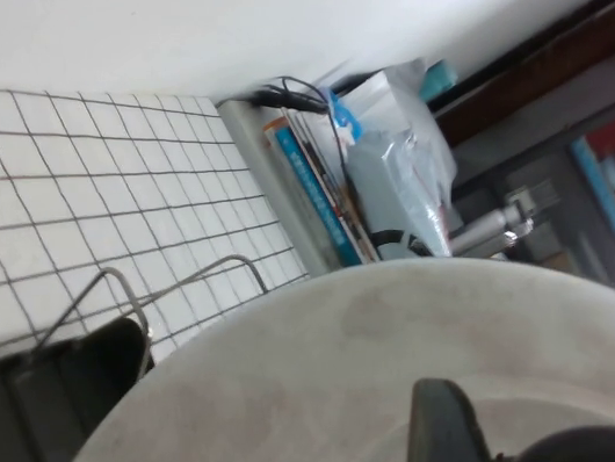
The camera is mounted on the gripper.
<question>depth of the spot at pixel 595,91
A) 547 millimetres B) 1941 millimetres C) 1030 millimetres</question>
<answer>B) 1941 millimetres</answer>
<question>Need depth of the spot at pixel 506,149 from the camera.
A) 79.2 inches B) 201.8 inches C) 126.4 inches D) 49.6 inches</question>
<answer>A) 79.2 inches</answer>
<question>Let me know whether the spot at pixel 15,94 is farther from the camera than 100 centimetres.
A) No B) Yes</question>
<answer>A) No</answer>
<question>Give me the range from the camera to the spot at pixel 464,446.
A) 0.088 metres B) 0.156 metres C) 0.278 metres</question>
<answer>A) 0.088 metres</answer>
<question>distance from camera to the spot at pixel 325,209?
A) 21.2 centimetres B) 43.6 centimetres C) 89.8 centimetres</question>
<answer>C) 89.8 centimetres</answer>
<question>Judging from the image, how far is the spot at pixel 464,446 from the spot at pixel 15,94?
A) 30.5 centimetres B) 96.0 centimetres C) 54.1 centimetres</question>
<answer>C) 54.1 centimetres</answer>
